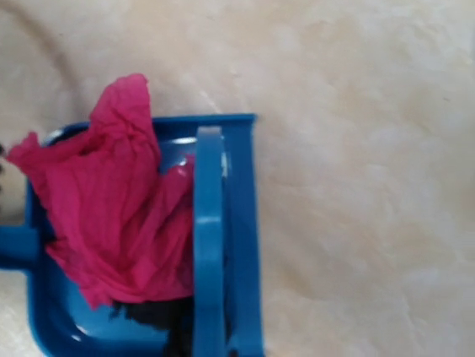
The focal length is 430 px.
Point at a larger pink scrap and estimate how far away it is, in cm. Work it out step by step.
Location: (120, 217)
Opposite edges: (79, 134), (169, 299)
Span in the image = √((169 − 79)² + (299 − 134)²) = 188 px
Physical span ≈ 8.0 cm
Distance from the camera = focal length × physical span ÷ span in the image = 430 × 8.0 ÷ 188 = 18.3 cm
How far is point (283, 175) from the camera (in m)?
0.222
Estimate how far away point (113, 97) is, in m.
0.188
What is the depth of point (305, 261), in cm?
21.5
